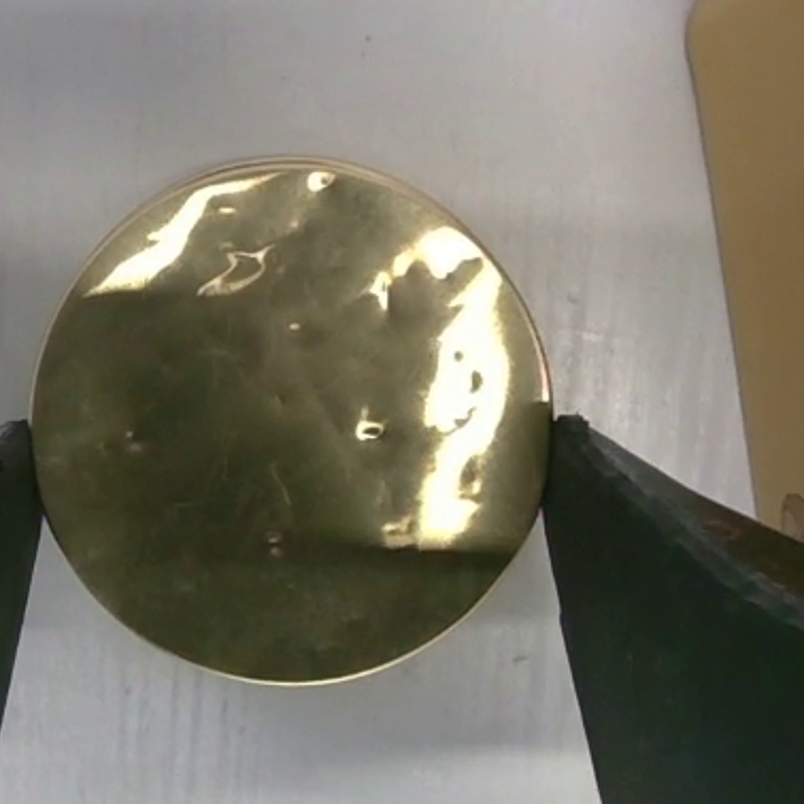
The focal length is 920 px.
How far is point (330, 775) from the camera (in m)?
0.159
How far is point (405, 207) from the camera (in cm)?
13.4
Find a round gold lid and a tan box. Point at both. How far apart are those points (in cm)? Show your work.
Round gold lid: pixel (292, 403), depth ≈ 13.4 cm
Tan box: pixel (800, 24), depth ≈ 11.9 cm
Offset in the image plane ≈ 8.4 cm
Depth offset = 13.4 - 11.9 = 1.5 cm
Straight-line distance = √(offset in the image plane² + depth offset²) = √(8.4² + 1.5²) = 8.5 cm
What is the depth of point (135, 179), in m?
0.151
